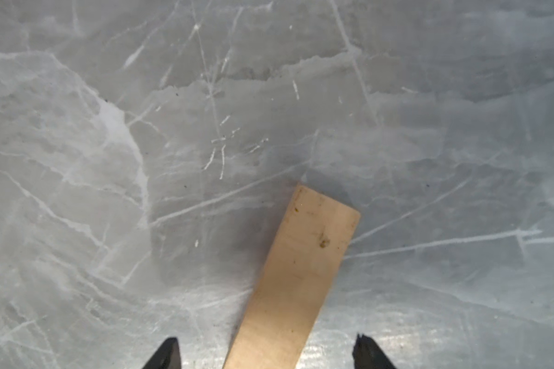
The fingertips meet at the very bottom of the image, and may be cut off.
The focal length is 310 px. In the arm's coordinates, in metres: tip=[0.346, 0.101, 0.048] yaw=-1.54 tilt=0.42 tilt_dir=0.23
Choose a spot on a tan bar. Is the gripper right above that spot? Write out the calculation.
Tan bar: pixel (290, 291)
Going straight down, the gripper lands at: (270, 317)
Offset right in the image ≈ 0.008 m
Offset up in the image ≈ 0.009 m
Image right, in the arm's axes = (cos(yaw), sin(yaw)) = (cos(-1.54), sin(-1.54)) = (0.031, -1.000)
Image up, in the arm's axes = (-sin(yaw), cos(yaw)) = (1.000, 0.031)
Move = offset right · image right + offset up · image up = 0.008 · (0.031, -1.000) + 0.009 · (1.000, 0.031) = (0.009, -0.008) m
Target = tip + move = (0.346, 0.101) + (0.009, -0.008) = (0.355, 0.093) m
Length of the move = √(0.009² + (-0.008)²) = 0.012 m
Lined up (within 0.02 m)? 0.012 < 0.02, so yes
